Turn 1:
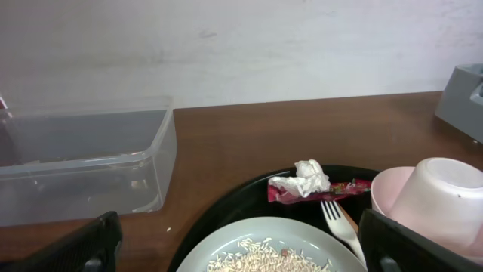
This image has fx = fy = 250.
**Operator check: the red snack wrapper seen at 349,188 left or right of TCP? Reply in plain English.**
From what I can see, right.

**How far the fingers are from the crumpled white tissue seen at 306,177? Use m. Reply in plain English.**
Looks like 0.238 metres.

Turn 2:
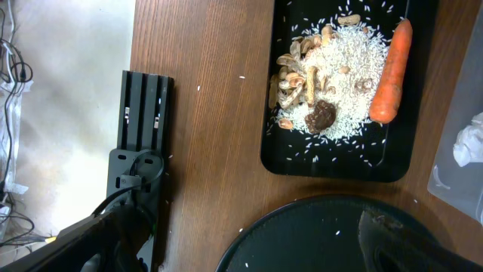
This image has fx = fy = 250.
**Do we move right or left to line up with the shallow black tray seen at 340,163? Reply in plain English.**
right

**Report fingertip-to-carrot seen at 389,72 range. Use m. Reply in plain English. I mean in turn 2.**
0.304 metres.

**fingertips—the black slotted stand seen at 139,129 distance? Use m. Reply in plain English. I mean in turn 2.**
Around 0.267 metres, I'd say.

